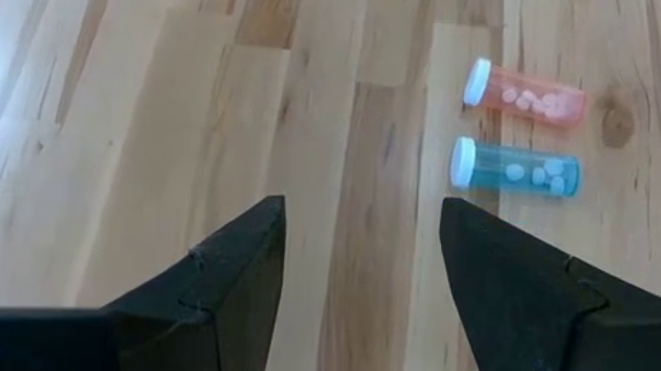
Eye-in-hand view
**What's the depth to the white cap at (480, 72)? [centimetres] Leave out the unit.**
26.0

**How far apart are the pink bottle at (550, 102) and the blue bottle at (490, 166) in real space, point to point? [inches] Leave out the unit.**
2.2

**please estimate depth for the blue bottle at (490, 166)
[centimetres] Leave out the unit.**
24.6

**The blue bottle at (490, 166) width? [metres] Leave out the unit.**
0.023

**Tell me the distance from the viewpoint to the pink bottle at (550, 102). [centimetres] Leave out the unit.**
26.3

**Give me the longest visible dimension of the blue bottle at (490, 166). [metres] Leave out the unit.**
0.066

